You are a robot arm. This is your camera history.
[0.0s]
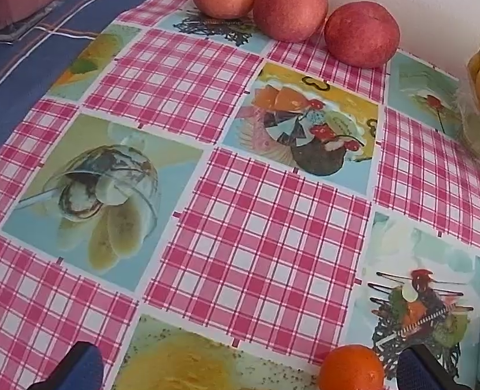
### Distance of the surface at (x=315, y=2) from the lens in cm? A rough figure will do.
32

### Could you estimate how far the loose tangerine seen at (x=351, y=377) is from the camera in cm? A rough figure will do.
16

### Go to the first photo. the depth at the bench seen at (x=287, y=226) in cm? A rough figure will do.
24

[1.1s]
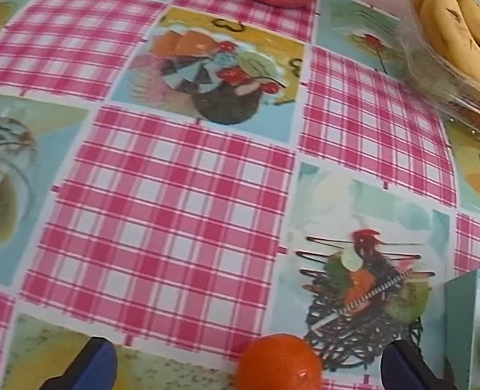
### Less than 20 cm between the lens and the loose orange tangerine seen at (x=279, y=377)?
yes

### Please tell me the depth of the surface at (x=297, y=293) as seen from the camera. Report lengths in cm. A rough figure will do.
18

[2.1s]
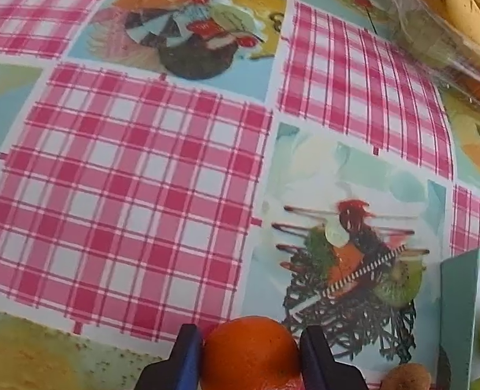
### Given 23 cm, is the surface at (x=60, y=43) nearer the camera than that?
yes

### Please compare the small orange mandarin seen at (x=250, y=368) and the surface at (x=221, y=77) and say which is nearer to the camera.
small orange mandarin seen at (x=250, y=368)

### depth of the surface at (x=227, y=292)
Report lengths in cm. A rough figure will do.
15

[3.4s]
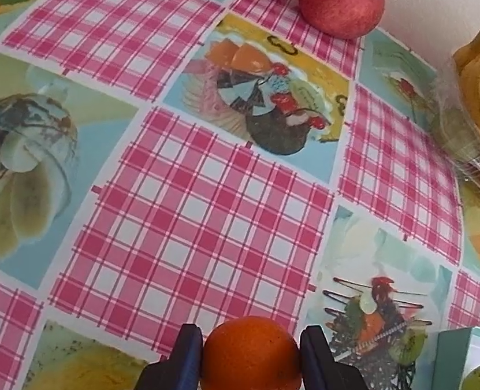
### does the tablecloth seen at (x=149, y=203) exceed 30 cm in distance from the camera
no

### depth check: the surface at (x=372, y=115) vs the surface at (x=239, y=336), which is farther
surface at (x=372, y=115)

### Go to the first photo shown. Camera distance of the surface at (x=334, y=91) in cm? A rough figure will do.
32

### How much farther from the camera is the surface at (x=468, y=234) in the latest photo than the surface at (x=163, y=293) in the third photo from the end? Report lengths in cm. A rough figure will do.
9

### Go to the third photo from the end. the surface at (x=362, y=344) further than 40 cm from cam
no

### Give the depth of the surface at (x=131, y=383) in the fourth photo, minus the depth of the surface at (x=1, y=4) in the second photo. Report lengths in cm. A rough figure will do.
-10

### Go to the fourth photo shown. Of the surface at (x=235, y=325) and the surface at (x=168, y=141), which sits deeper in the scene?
surface at (x=168, y=141)

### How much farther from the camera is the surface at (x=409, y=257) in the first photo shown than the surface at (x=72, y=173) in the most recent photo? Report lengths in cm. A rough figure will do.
6

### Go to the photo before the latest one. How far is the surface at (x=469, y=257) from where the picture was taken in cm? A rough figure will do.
16

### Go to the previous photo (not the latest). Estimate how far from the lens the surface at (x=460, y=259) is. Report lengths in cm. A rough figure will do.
17

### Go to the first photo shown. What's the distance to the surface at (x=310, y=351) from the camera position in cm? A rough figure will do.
20

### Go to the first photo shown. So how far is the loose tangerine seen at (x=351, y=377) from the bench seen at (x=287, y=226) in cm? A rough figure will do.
11

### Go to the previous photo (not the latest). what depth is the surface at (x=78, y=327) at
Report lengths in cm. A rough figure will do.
13

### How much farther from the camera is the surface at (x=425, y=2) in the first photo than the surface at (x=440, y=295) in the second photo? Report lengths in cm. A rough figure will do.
14

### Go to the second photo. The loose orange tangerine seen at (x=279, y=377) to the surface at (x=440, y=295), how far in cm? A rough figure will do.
13

